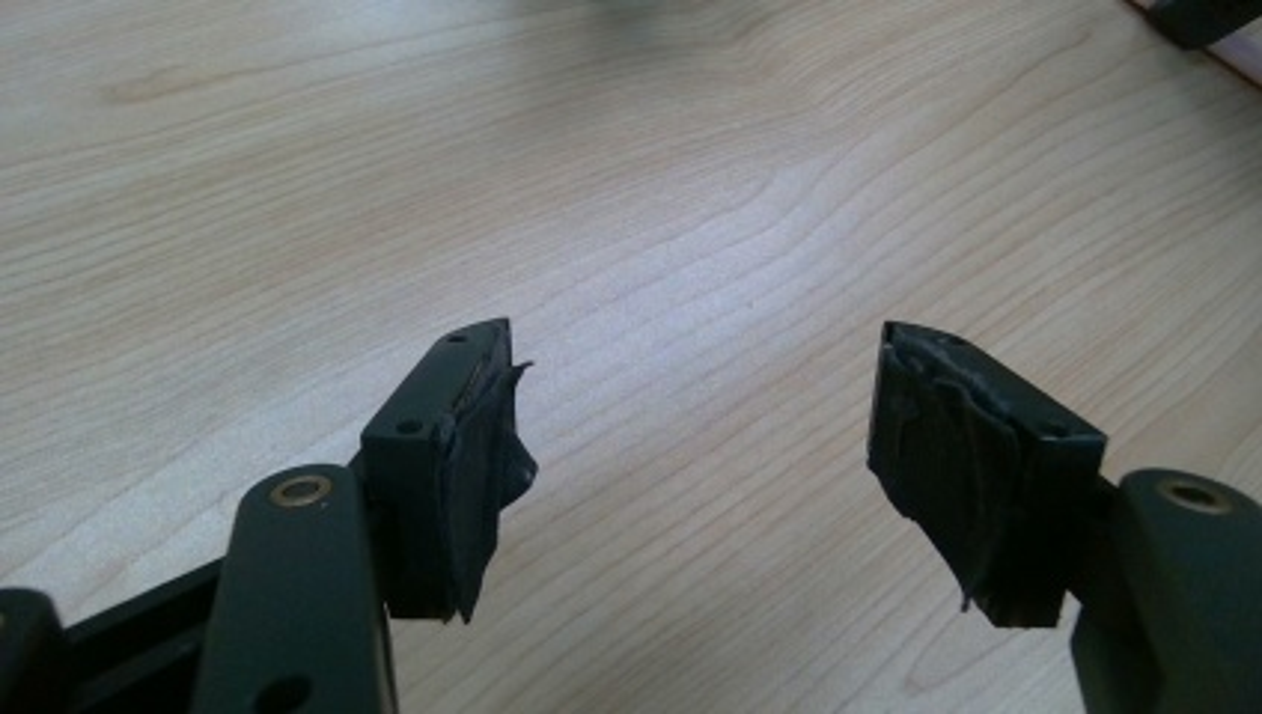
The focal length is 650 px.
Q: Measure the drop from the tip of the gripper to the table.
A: 51 mm
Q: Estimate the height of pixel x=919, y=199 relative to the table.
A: 0 mm
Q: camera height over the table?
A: 154 mm
